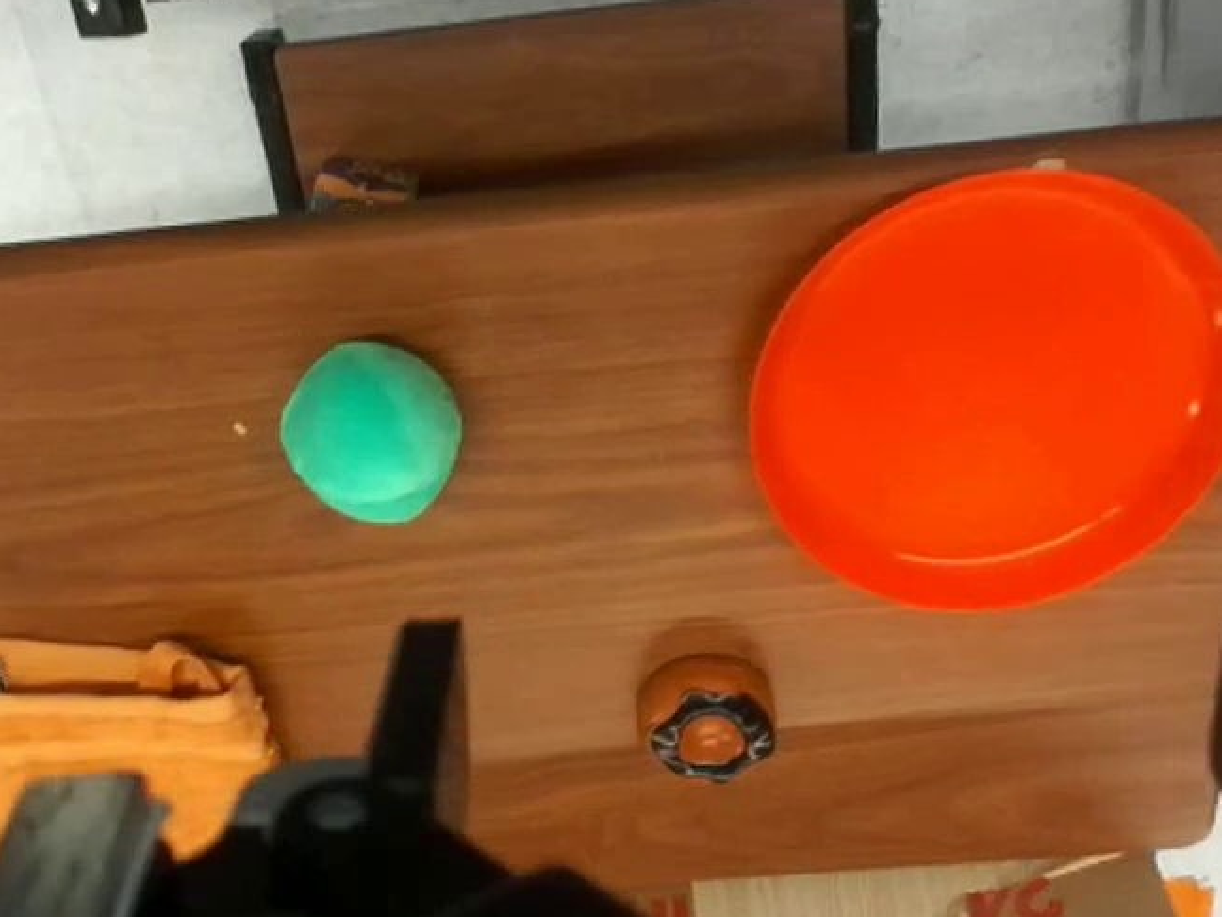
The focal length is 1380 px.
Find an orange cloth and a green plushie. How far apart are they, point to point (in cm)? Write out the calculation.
Orange cloth: at (53, 740), depth ≈ 60.8 cm
Green plushie: at (368, 431), depth ≈ 48.3 cm
Offset in the image plane ≈ 20.4 cm
Depth offset = 60.8 − 48.3 = 12.5 cm
Total distance = √(offset in the image plane² + depth offset²) = √(20.4² + 12.5²) = 23.9 cm
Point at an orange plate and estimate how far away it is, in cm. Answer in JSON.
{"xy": [1002, 393], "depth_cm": 53.6}
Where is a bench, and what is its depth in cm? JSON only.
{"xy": [564, 574], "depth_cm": 58.7}
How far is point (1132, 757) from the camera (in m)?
0.63
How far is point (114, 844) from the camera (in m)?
0.11
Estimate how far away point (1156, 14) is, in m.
1.09
